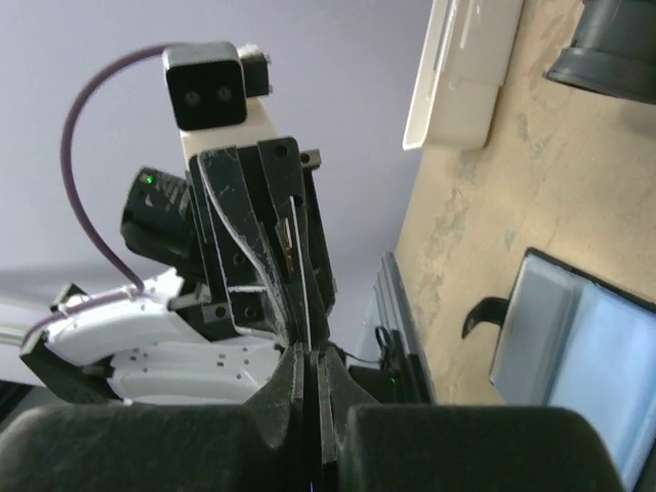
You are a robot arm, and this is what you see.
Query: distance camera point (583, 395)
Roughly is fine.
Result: Approximately 9 in
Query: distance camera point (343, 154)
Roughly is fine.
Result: Approximately 28 in
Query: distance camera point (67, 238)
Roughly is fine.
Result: Approximately 31 in
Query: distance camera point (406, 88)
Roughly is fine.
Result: Approximately 26 in
